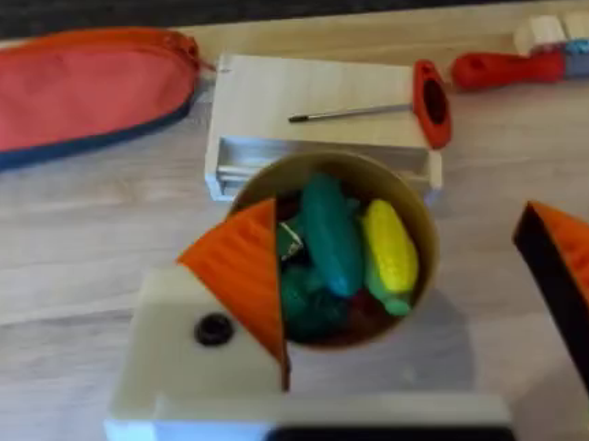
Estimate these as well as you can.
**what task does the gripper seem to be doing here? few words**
Probably picking toy vegetables from a container

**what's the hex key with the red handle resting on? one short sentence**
It's resting on top of the pale wooden box.

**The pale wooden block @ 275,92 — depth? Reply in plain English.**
The pale wooden block @ 275,92 appears at a camera distance of 46.2 cm.

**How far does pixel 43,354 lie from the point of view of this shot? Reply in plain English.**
Along the camera's viewing axis, pixel 43,354 is 40.4 cm out.

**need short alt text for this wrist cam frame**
Gripper over a round bin of toy vegetables

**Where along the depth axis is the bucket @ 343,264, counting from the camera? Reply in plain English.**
The camera's distance to the bucket @ 343,264 comes out to 34.2 cm.

